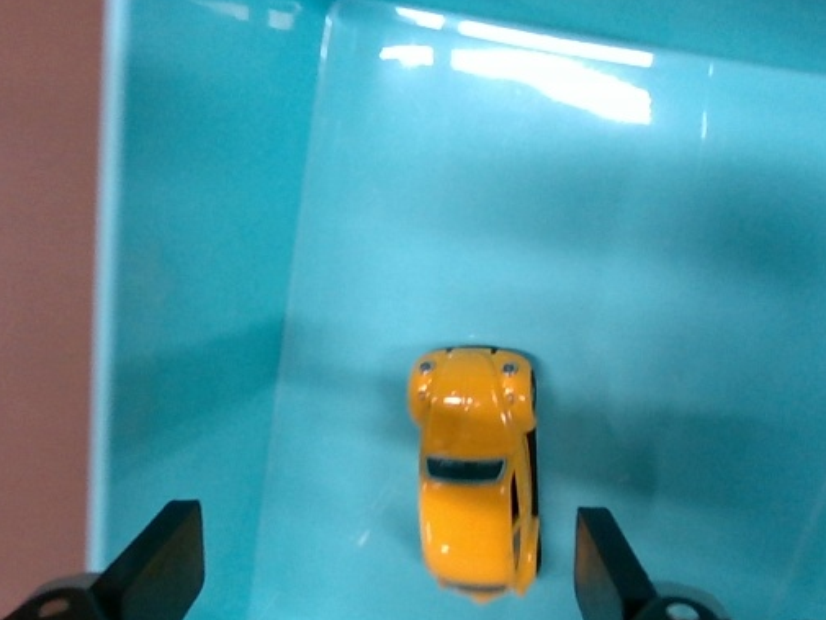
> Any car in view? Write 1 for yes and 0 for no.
1
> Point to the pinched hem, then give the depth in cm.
The camera can't see the pinched hem from here.
